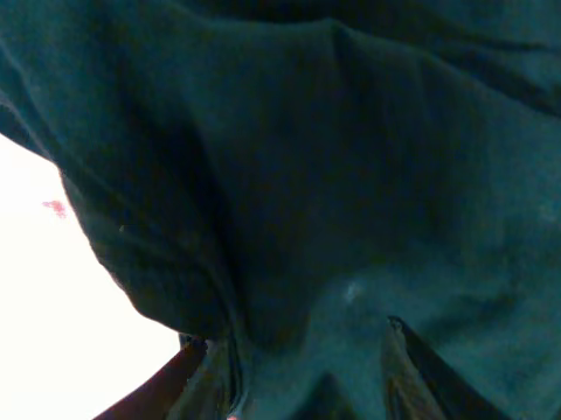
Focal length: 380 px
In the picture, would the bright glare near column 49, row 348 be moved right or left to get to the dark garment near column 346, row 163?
Right

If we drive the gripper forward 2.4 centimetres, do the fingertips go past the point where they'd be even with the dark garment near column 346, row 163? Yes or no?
No

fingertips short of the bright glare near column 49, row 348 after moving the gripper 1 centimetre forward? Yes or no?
Yes

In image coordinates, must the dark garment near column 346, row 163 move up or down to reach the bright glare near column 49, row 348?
Down

